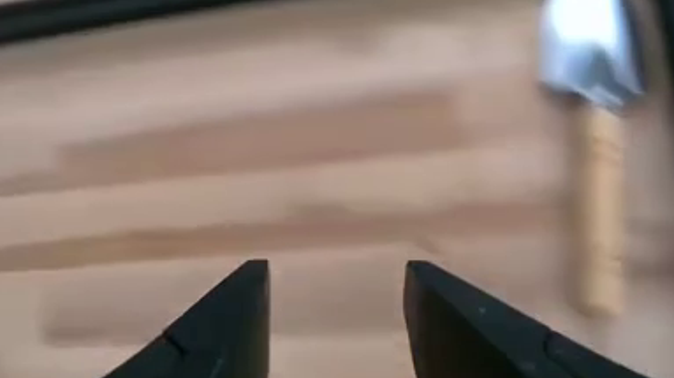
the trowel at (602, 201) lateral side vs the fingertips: right
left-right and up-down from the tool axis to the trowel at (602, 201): right: 13.1 cm, down: 4.3 cm
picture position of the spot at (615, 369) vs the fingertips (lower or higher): lower
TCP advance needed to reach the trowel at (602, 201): 14.3 cm
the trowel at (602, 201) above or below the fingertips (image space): above
